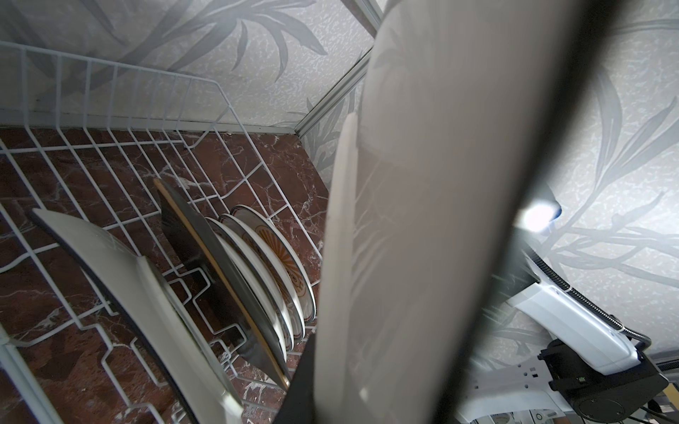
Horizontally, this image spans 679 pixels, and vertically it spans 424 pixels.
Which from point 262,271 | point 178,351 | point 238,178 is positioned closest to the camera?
point 178,351

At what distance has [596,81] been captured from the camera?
539 millimetres

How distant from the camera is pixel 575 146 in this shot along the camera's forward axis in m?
0.578

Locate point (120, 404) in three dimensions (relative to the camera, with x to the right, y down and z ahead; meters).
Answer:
(-0.237, 0.197, 0.259)

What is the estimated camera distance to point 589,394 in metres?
0.339

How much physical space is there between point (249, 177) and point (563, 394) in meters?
0.678

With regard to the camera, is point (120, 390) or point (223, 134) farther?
point (223, 134)

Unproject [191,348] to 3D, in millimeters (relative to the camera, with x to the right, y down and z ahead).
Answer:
(-98, 86, 159)

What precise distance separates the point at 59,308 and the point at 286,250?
0.808 ft

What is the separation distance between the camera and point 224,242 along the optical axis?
0.245 meters

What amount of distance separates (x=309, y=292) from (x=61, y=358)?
0.258 metres

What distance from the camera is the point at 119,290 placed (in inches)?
5.22

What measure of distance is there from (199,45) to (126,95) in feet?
0.462

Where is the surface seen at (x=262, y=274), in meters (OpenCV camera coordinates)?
(-0.079, 0.061, 0.248)

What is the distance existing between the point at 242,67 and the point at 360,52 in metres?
0.356

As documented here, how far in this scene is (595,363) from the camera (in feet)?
1.093

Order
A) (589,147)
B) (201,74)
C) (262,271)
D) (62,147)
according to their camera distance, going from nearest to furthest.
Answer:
(262,271)
(62,147)
(201,74)
(589,147)

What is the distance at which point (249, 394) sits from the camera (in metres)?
0.358

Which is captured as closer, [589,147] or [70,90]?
[70,90]

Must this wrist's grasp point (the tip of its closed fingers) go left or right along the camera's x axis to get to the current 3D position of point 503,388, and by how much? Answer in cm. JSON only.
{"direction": "right", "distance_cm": 29.7}

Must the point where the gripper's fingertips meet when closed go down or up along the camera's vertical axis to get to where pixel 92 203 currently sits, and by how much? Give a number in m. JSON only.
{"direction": "up", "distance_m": 0.060}

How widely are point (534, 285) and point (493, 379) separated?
0.810ft

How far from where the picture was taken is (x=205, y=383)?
6.8 cm

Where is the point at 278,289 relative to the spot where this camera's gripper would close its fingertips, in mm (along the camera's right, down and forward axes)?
(-65, 29, 165)

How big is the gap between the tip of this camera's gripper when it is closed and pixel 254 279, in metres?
0.166

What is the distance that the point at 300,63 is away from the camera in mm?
571

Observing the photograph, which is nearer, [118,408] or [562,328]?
[118,408]
